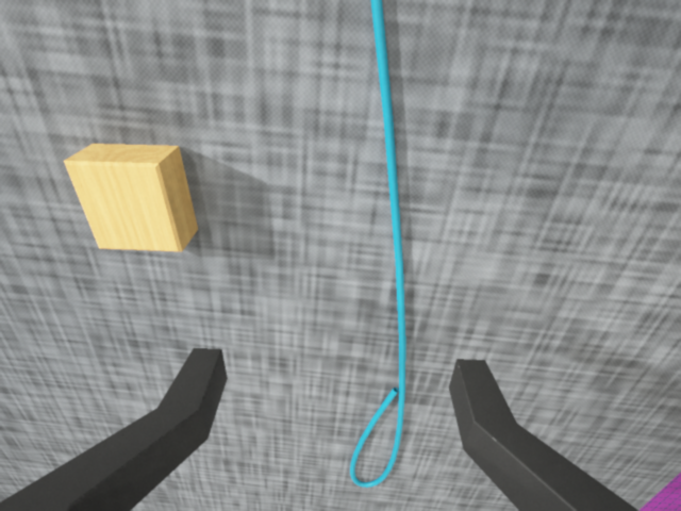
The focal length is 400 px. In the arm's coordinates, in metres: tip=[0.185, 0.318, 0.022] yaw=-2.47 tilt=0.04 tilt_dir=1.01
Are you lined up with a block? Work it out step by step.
Block: pixel (134, 196)
Going straight down, the gripper lands at: (351, 223)
Offset right in the picture: about -0.073 m
Offset up in the picture: about 0.016 m
Picture right, in the arm's axes = (cos(yaw), sin(yaw)) = (cos(-2.47), sin(-2.47)) = (-0.783, -0.622)
Picture up, in the arm's axes = (-sin(yaw), cos(yaw)) = (0.622, -0.783)
Move = offset right * picture right + offset up * picture up = -0.073 * (-0.783, -0.622) + 0.016 * (0.622, -0.783) = (0.067, 0.033) m
New position = tip + move = (0.185, 0.318) + (0.067, 0.033) = (0.252, 0.351) m
Distance to move = sqrt(0.067^2 + 0.033^2) = 0.075 m
Lined up (within 0.02 m)? 0.075 >= 0.02, so no
